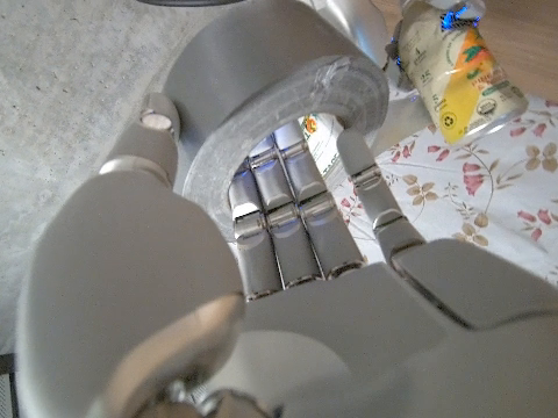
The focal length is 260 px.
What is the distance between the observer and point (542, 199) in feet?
1.484

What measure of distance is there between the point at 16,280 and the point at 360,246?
3.793 ft

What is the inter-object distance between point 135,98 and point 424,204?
2.747 ft

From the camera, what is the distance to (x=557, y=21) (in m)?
0.400

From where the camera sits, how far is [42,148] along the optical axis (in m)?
0.683

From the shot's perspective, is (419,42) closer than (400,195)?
Yes

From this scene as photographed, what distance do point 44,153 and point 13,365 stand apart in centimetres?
88.3

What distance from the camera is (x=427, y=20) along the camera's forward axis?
280 mm

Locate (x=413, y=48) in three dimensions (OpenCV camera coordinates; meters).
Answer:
(0.138, -0.153, 0.293)

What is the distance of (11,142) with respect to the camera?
62.9 centimetres

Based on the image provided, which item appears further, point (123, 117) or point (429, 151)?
point (123, 117)

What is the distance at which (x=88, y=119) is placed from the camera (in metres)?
0.729

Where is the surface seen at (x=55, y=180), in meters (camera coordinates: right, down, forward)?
(-0.708, -0.083, 0.748)

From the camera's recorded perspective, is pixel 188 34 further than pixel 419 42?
Yes

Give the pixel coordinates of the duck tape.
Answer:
[274,98]

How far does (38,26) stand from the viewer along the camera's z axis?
1.846ft

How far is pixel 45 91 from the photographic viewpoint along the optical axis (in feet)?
2.061

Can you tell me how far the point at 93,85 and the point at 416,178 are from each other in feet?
2.793
